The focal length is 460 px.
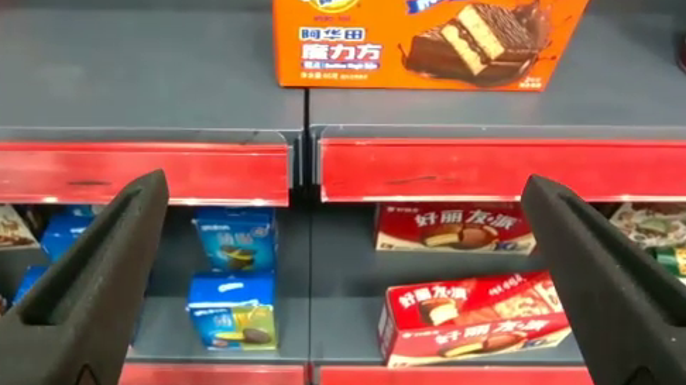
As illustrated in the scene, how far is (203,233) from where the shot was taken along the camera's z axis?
0.590 metres

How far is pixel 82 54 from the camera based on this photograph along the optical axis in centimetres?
32.1

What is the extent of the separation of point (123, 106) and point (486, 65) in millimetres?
228

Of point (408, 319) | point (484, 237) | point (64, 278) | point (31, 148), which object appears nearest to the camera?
point (64, 278)

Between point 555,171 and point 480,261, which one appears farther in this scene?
point 480,261

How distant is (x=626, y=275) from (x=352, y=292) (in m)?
0.593

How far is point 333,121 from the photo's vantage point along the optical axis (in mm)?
280

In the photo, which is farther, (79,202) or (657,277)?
(79,202)

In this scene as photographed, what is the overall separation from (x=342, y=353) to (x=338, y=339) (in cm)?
2.0

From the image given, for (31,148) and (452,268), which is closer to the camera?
(31,148)

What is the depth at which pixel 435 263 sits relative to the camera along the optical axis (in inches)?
27.81

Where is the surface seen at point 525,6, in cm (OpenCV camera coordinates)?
(10.0, -10.2, 26.1)

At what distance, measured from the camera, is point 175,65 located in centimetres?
31.4

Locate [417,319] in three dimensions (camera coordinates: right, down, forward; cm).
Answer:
(8.3, 14.5, 52.5)

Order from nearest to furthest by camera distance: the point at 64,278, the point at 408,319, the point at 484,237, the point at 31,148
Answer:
the point at 64,278 < the point at 31,148 < the point at 408,319 < the point at 484,237

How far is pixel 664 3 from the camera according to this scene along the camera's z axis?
38.4 cm

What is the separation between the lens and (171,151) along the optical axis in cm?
27.2

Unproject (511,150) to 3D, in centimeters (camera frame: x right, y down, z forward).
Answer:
(10.0, -2.5, 28.1)

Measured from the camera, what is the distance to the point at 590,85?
31.2cm

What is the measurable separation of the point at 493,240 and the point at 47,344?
0.681 m

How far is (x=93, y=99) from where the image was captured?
289 mm

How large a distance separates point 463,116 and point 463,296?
312 mm

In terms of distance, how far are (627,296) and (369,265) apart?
619 mm
